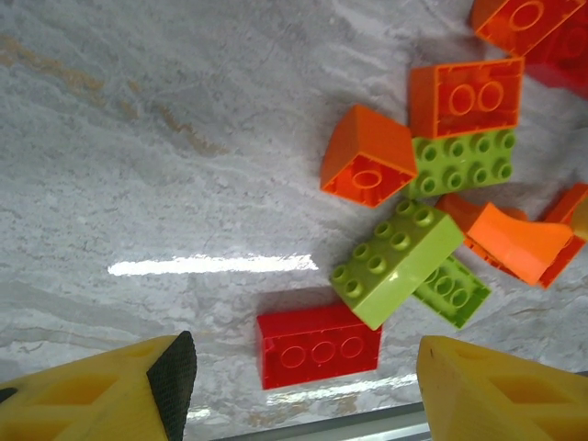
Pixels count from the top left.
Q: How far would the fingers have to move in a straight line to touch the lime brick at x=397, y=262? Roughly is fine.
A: 9cm away.
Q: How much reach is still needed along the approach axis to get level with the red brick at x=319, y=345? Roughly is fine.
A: It's 7cm.
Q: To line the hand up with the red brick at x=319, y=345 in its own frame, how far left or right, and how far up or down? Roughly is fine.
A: Move 1cm right and 6cm down.
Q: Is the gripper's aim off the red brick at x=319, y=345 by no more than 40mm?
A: Nope
